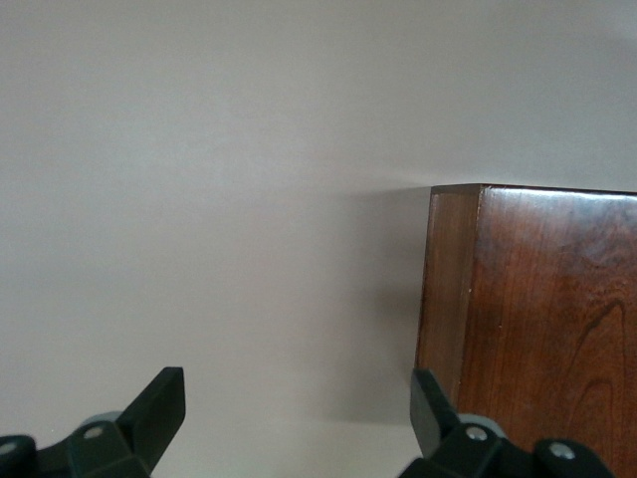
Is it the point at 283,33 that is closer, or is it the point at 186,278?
the point at 283,33

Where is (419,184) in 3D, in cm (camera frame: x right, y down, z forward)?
(15.4, -9.2, 60.8)

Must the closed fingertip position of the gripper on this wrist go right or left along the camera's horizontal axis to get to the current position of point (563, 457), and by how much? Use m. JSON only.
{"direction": "right", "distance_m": 0.072}

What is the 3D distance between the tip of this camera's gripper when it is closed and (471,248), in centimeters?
30.8

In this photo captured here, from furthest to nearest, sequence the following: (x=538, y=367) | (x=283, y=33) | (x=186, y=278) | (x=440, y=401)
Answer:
(x=186, y=278) → (x=283, y=33) → (x=538, y=367) → (x=440, y=401)

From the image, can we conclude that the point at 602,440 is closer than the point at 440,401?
No

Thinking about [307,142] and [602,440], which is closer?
[602,440]

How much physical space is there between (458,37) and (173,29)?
436mm

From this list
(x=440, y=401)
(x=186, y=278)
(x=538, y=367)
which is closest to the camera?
(x=440, y=401)

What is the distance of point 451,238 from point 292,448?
0.465 meters

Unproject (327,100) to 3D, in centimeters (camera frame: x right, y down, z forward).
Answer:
(1.0, -22.2, 59.7)

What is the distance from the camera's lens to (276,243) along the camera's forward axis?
0.629 meters

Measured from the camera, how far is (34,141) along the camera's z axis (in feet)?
2.042

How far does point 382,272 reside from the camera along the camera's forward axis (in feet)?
2.061

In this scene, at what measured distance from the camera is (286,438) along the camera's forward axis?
2.204 feet

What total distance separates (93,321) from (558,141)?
816 mm

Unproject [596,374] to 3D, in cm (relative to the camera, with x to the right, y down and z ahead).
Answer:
(30.1, 14.4, 41.8)

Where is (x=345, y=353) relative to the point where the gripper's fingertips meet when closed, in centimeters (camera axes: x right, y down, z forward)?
(5.1, 12.2, 48.4)

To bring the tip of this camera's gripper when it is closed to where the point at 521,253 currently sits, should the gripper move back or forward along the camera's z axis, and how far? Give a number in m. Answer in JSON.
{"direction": "forward", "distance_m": 0.240}

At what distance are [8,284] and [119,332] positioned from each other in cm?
20.7

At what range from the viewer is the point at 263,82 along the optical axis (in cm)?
59.7

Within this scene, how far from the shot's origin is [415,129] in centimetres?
59.8

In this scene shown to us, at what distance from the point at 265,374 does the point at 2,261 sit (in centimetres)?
48.6

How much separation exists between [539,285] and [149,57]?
633 millimetres

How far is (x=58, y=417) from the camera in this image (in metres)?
0.683

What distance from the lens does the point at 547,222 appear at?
399 millimetres

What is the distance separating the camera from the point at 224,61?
0.595m
